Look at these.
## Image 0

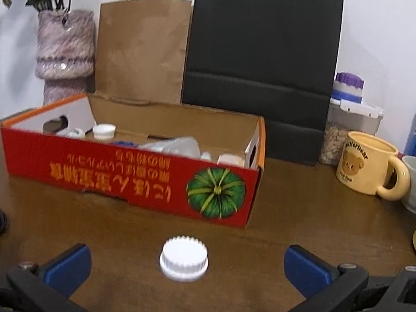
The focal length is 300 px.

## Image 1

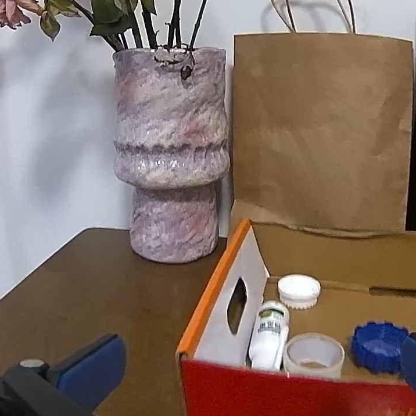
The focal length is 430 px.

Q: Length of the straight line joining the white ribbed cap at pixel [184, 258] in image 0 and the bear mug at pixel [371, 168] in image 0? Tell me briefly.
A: Close to 34.0 cm.
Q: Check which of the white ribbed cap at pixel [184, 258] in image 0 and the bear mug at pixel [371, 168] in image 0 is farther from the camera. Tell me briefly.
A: The more distant is the bear mug.
